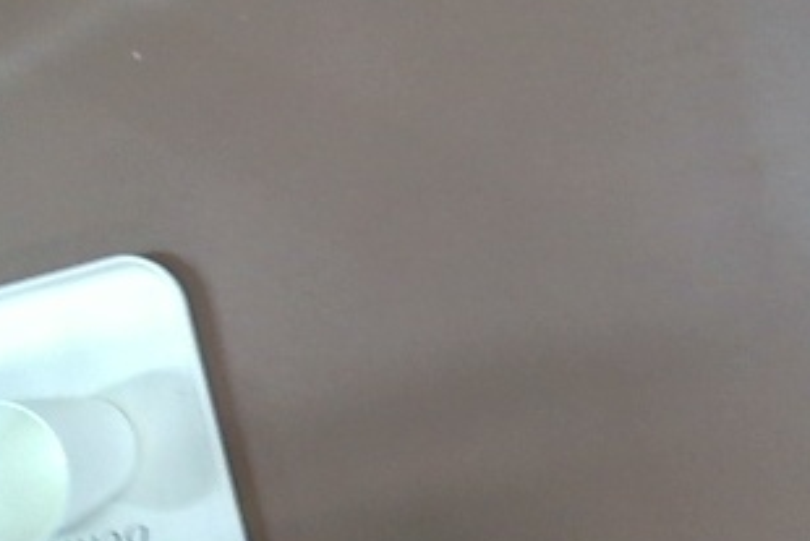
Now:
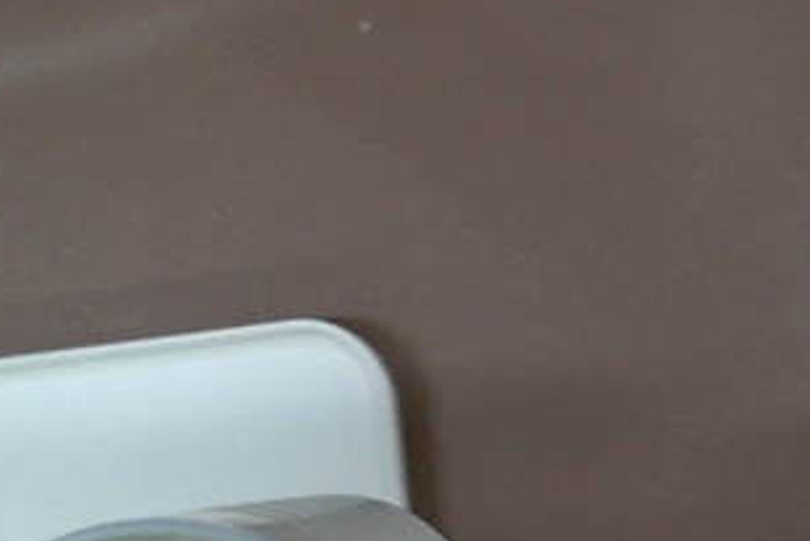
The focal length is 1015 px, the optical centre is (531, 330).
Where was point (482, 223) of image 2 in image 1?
[228, 180]
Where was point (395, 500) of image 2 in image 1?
[196, 367]
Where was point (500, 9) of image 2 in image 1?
[221, 36]
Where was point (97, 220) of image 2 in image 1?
out of view
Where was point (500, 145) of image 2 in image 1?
[232, 127]
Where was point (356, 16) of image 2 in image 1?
[129, 51]
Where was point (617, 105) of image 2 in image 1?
[303, 93]
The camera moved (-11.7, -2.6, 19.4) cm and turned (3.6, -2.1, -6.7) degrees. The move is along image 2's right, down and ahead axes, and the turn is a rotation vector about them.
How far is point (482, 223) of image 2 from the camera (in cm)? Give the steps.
In image 1: (228, 180)
Lens distortion: small
With the camera's turn undone = (228, 180) rotated by (-3.6, 2.1, 6.7) degrees = (286, 214)
Disparity in x = 286 - 482 = -196 px
Pixels from centre = 286 - 531 = -245 px
Depth = (focal length × move right - pixels from centre × move ahead) / disparity = (1015 × (-11.7) - (-245) × 19.4) / (-196) = (-11875.5 - (-4753)) / (-196) = -7122.5 / (-196) = 36.3 cm
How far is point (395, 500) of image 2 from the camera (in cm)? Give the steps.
In image 1: (196, 367)
Lens distortion: small
With the camera's turn undone = (196, 367) rotated by (-3.6, 2.1, 6.7) degrees = (230, 393)
Disparity in x = 230 - 395 = -165 px
Pixels from centre = 230 - 531 = -301 px
Depth = (focal length × move right - pixels from centre × move ahead) / disparity = (1015 × (-11.7) - (-301) × 19.4) / (-165) = (-11875.5 - (-5839.4)) / (-165) = -6036.1 / (-165) = 36.6 cm
